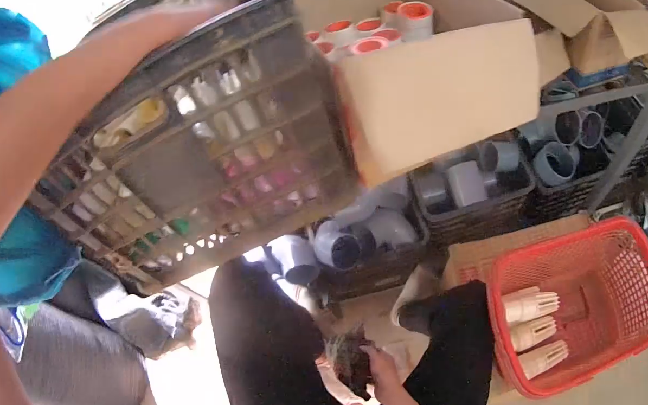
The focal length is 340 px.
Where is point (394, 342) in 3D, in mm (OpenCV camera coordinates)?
(234, 480, 1057)

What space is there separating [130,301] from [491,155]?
144.5cm

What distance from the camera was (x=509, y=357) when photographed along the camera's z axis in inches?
19.63

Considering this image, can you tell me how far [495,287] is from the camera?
582 mm

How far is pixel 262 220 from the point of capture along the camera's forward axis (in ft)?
1.333

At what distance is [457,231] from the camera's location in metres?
0.936

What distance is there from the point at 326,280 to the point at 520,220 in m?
0.602

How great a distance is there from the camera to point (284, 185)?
1.232 feet

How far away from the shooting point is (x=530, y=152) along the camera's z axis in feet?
2.798

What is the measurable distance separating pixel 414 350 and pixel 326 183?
2.849 feet

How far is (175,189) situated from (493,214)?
2.818ft

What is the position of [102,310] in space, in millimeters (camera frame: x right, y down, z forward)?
(-948, 461, 1150)

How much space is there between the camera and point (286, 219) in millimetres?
420

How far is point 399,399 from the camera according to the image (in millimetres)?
501

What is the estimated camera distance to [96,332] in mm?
1074

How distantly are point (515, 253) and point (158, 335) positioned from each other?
4.300 ft

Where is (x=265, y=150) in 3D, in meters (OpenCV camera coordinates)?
(-0.058, -0.052, 0.328)

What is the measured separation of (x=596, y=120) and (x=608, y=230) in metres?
0.455
